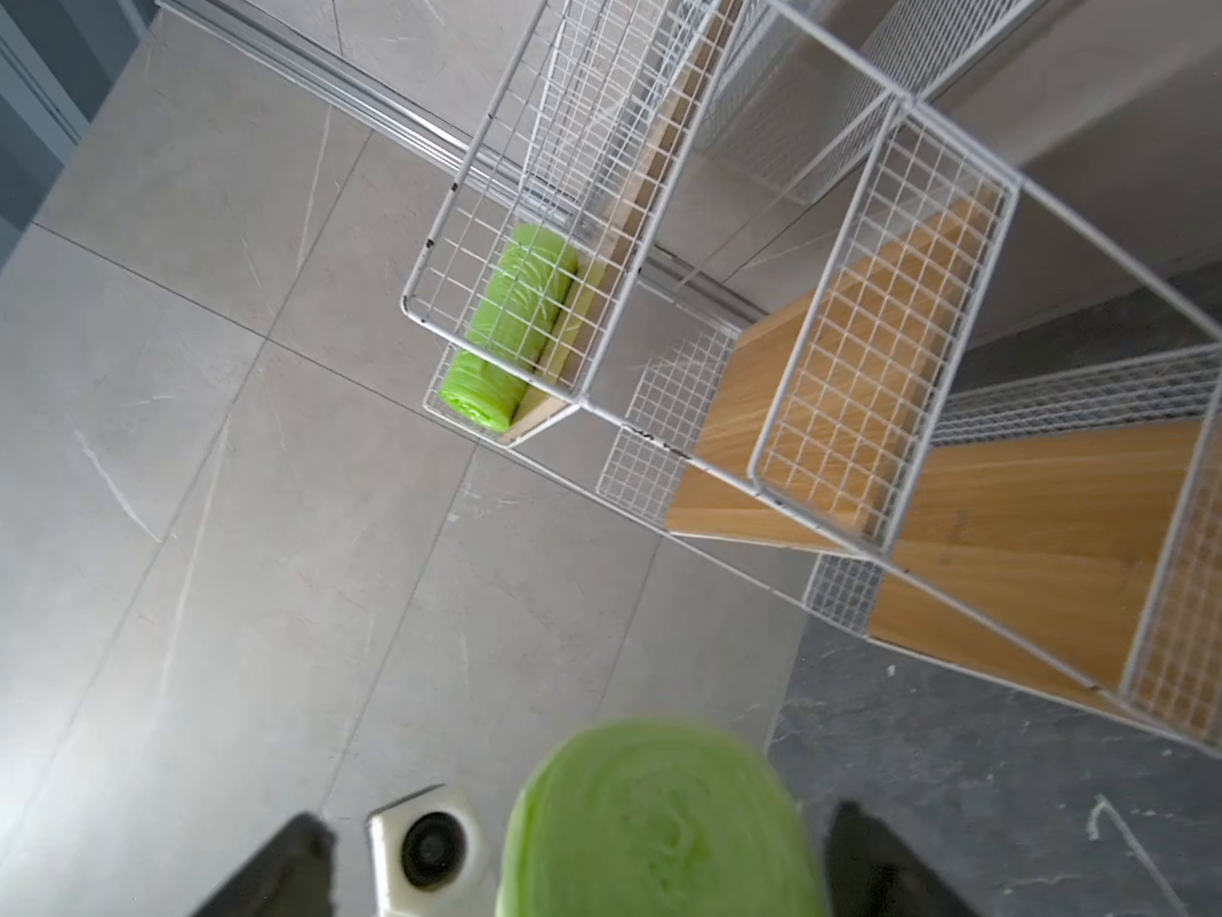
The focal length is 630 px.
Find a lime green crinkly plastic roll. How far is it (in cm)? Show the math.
Pixel: (661, 906)
Edge pixels: (501, 883), (820, 883)
Apparent size = 820 - 501 = 319 px
True size ~ 4.5 cm
Depth = focal length * true size / apparent size = 630 * 4.5 / 319 = 8.9 cm
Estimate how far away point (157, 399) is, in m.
0.650
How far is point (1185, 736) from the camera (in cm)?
33.8
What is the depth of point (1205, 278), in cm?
46.0
